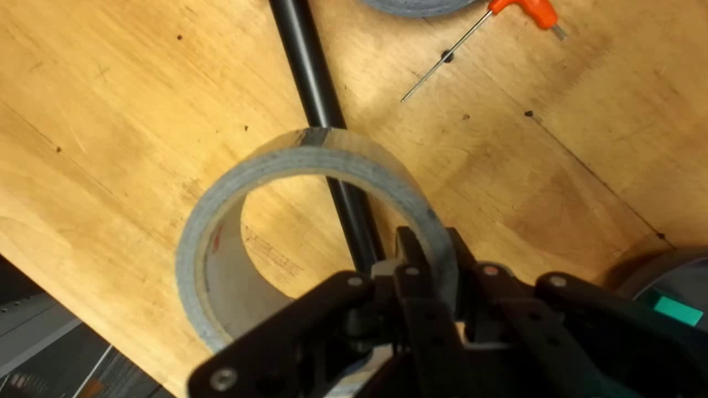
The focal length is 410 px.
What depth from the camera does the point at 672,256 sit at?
30.4cm

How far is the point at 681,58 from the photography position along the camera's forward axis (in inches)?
11.34

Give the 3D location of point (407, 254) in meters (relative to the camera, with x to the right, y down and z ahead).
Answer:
(0.018, 0.019, 0.144)

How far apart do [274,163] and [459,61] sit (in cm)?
24.1

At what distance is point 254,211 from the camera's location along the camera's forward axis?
1.253ft

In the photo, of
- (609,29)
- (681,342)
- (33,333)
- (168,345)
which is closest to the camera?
(681,342)

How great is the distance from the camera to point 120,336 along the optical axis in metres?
0.448

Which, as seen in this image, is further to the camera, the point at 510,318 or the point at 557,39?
the point at 557,39

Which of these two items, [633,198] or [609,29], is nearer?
[609,29]

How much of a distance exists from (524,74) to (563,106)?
0.039 meters

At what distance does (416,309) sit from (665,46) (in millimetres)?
309

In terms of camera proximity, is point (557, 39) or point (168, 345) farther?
point (168, 345)

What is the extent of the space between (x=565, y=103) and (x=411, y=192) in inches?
9.52

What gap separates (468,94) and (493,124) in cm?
3.1

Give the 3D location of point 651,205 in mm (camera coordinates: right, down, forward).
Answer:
(233, 4, 320)

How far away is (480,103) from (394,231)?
13.0 cm

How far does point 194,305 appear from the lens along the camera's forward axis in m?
0.146

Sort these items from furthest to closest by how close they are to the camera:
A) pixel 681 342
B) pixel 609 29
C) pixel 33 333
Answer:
1. pixel 33 333
2. pixel 609 29
3. pixel 681 342

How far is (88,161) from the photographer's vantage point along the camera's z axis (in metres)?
0.397

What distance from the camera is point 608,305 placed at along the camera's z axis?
10.9cm

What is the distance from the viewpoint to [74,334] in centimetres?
89.9

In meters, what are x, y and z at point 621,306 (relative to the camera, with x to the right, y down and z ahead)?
(0.071, 0.028, 0.108)

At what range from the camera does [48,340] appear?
786 mm
